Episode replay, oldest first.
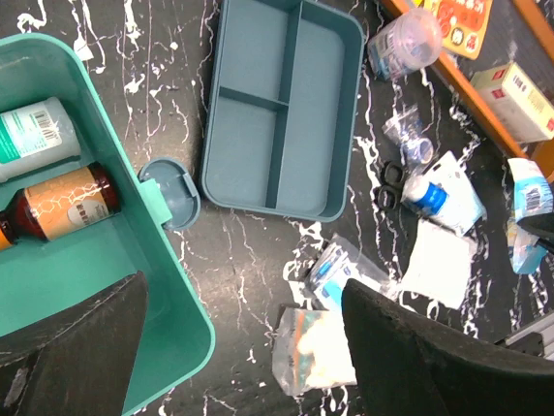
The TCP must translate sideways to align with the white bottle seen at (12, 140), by sixteen centimetres to the left.
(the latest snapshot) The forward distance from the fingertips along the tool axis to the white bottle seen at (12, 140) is thirteen centimetres.
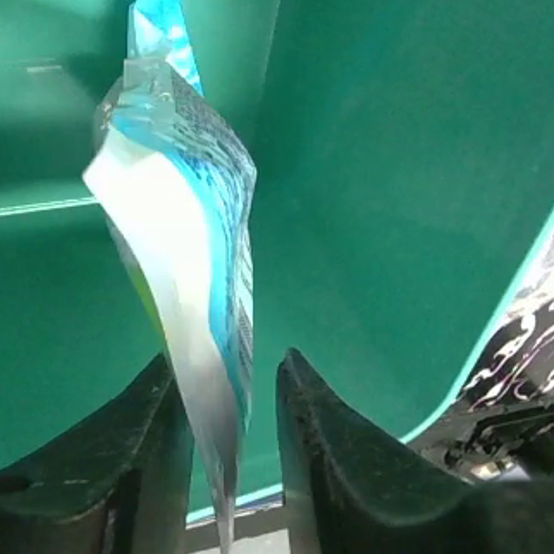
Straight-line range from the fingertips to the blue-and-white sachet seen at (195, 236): five centimetres.
